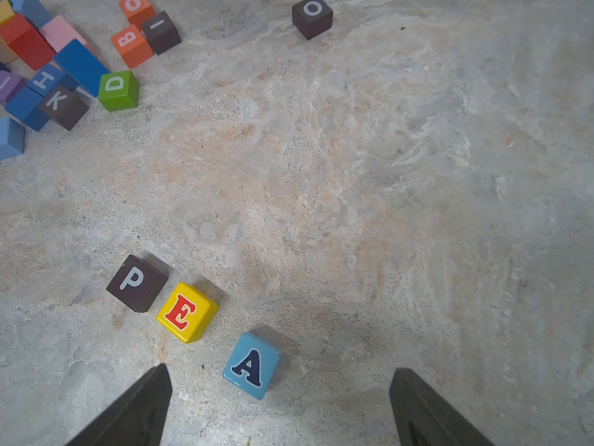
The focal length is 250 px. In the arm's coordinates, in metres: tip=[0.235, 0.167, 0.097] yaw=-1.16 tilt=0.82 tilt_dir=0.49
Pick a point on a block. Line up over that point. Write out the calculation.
Block: at (253, 365)
Going straight down, the gripper lands at: (291, 358)
Error right in the image ≈ -0.023 m
Error up in the image ≈ -0.003 m
Image right, in the arm's axes = (cos(yaw), sin(yaw)) = (cos(-1.16), sin(-1.16)) = (0.399, -0.917)
Image up, in the arm's axes = (-sin(yaw), cos(yaw)) = (0.917, 0.399)
Move = error right * image right + error up * image up = -0.023 * (0.399, -0.917) + (-0.003) * (0.917, 0.399) = (-0.012, 0.020) m
Target = tip + move = (0.235, 0.167) + (-0.012, 0.020) = (0.223, 0.187) m
Length of the move = sqrt((-0.012)^2 + 0.020^2) = 0.023 m
Lined up already (within 0.02 m)? 0.023 >= 0.02, so no
